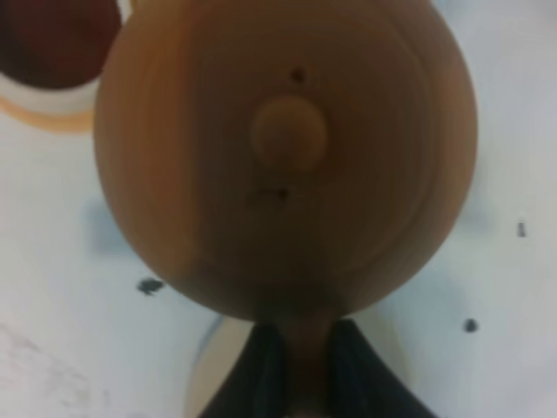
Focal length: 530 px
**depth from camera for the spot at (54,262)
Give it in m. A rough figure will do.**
0.22

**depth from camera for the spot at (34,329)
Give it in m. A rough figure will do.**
0.22

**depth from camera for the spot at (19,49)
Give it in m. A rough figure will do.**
0.20

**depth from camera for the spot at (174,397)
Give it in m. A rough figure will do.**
0.23

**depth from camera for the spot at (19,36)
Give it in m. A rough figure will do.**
0.20

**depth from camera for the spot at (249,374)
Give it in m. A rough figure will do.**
0.09

